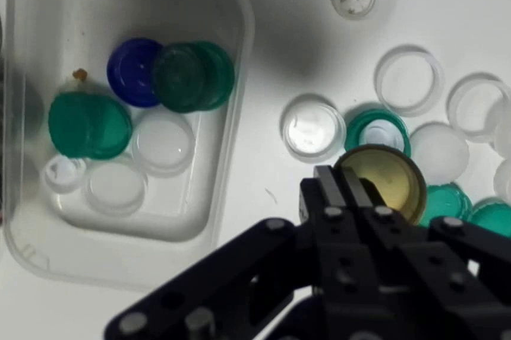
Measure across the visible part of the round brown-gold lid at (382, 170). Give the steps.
Real size ≈ 3.7 cm
Endpoints: (352, 149), (426, 201)
Size in pixels = √((426 - 352)² + (201 - 149)²) = 90 px
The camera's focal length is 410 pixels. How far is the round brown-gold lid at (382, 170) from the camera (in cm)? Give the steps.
Depth = focal length · real size / size in pixels = 410 · 3.7 / 90 = 16.9 cm
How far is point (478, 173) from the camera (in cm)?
27.7
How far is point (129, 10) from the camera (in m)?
0.240
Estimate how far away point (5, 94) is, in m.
0.223
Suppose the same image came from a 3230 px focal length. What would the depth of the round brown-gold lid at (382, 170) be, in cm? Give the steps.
Depth = focal length · real size / size in pixels = 3230 · 3.7 / 90 = 132.8 cm
